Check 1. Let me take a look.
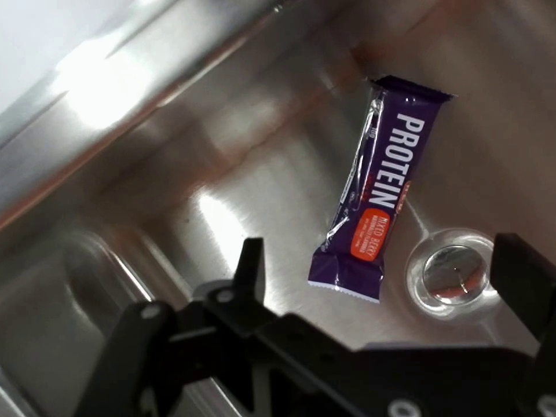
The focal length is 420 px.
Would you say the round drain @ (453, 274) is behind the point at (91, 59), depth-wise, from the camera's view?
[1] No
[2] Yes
2
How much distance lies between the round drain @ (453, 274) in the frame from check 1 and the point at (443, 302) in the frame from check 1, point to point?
21 millimetres.
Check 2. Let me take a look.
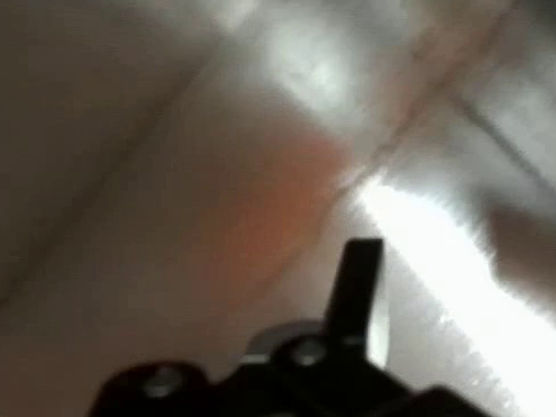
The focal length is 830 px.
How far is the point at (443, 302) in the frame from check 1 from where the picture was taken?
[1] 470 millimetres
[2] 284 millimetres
2
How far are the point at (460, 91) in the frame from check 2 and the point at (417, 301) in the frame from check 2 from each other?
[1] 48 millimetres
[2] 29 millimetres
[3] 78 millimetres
1
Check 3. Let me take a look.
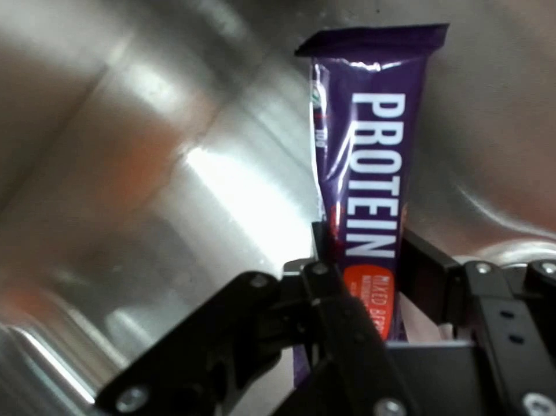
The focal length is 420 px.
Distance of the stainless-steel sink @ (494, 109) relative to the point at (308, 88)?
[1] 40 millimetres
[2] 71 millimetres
2
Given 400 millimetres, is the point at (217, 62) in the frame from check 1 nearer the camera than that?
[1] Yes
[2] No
1
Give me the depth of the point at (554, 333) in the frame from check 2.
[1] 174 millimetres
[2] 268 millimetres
1
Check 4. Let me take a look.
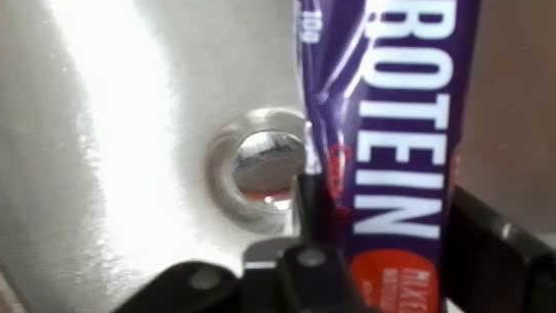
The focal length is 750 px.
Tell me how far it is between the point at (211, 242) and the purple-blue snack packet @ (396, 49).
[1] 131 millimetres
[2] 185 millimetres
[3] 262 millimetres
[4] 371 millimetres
3
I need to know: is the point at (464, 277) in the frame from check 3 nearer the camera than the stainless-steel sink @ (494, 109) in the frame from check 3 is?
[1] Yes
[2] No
1
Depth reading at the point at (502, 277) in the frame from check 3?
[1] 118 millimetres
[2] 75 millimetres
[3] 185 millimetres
1
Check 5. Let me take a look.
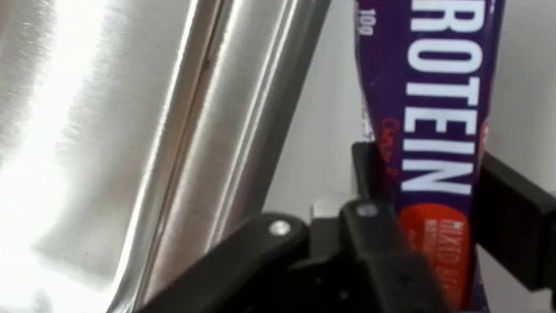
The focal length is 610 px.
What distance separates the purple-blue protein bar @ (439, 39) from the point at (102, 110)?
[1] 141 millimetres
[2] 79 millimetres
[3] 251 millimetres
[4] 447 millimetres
3
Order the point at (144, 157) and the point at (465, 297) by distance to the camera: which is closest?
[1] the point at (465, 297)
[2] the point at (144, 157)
1
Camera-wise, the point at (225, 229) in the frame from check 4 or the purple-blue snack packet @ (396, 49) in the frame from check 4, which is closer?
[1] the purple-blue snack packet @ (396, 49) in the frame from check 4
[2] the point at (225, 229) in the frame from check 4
1
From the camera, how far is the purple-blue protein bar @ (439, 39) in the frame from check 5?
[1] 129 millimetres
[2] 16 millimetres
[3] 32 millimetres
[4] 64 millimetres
1
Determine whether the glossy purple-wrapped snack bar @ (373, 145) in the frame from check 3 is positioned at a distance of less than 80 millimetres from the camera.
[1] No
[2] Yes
1
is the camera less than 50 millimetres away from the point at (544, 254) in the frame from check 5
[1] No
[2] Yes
1
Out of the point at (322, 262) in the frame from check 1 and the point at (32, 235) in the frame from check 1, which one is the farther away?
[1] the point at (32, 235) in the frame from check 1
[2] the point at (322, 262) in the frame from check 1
2
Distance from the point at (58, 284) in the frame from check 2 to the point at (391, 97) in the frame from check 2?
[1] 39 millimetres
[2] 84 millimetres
2
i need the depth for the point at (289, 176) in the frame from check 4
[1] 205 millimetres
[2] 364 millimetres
2
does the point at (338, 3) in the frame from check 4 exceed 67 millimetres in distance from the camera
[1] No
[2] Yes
2
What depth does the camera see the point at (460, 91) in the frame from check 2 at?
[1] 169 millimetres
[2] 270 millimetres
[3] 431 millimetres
1
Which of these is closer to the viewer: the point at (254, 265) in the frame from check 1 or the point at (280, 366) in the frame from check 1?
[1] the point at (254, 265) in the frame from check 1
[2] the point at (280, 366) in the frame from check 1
2
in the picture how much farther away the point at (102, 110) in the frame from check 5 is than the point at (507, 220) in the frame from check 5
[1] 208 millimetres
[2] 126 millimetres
1
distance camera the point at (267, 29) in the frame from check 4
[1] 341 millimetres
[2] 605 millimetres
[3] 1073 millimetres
1
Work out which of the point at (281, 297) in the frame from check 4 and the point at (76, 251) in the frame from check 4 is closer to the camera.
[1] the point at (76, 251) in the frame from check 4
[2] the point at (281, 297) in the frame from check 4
2
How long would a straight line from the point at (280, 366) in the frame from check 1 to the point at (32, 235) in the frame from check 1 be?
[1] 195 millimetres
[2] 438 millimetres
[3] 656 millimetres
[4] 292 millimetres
1
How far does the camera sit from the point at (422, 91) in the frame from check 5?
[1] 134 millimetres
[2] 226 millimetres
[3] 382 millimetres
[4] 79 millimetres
1
